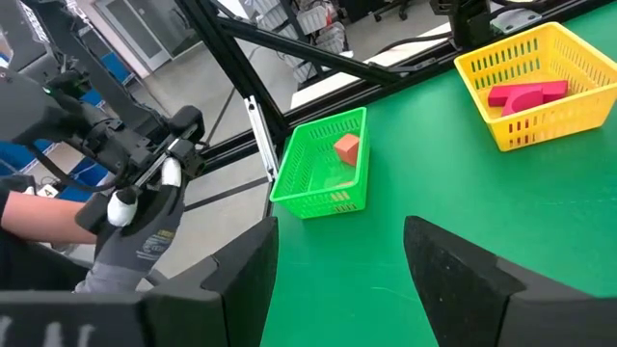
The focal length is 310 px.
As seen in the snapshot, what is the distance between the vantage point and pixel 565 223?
0.262 metres

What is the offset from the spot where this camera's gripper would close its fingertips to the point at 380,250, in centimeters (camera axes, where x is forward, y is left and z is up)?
(21.9, -6.4, -6.0)

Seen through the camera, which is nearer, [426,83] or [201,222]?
[426,83]

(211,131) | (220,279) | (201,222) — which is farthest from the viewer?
(211,131)

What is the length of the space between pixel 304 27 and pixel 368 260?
2485mm

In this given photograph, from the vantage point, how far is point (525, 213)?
284mm

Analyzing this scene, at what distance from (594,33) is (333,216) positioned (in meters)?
0.396

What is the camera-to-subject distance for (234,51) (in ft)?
1.592

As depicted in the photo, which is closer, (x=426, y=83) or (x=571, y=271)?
(x=571, y=271)

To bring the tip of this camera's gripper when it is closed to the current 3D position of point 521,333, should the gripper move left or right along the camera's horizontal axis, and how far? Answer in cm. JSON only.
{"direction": "right", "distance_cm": 2.6}

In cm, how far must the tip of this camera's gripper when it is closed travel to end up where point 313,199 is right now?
25.0

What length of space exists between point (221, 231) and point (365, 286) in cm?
148.9

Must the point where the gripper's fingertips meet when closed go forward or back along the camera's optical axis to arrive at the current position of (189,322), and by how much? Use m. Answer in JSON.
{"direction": "back", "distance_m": 0.063}

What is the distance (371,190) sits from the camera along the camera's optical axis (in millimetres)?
388

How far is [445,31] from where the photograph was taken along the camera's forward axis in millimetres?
535

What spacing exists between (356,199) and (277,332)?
163mm

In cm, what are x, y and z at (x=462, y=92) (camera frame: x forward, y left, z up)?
(43.2, -21.3, 11.7)

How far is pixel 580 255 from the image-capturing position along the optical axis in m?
0.241

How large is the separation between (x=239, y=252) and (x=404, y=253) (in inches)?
10.51

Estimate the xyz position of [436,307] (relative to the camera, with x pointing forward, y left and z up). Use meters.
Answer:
(0.083, -0.034, -0.036)

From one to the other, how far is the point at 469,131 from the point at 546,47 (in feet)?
0.438

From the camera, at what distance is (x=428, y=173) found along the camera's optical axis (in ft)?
1.195

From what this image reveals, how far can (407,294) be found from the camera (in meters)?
0.288

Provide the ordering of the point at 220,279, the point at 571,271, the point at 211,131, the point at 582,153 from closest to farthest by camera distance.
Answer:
the point at 220,279, the point at 571,271, the point at 582,153, the point at 211,131

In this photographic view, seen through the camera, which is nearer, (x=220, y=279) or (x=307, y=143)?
(x=220, y=279)

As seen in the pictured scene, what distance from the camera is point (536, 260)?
10.03 inches

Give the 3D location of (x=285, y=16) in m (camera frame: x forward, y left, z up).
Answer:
(2.381, 0.183, 1.221)
